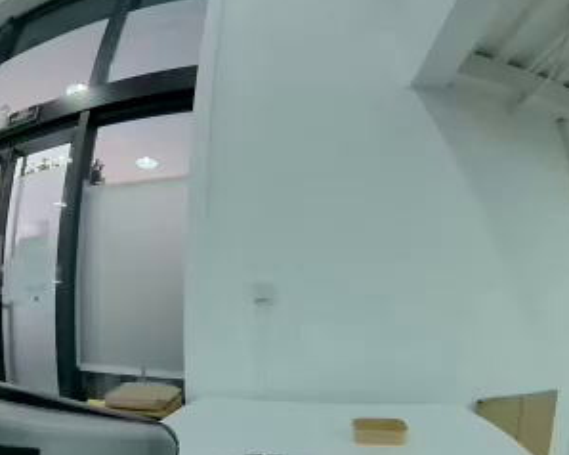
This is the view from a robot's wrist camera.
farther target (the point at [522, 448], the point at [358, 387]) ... the point at [358, 387]
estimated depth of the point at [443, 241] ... 1.30 m
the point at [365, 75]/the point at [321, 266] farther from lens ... the point at [365, 75]
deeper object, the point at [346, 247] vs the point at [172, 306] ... the point at [172, 306]
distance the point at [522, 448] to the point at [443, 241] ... 0.93 m
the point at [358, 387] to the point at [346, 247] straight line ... 0.63 m
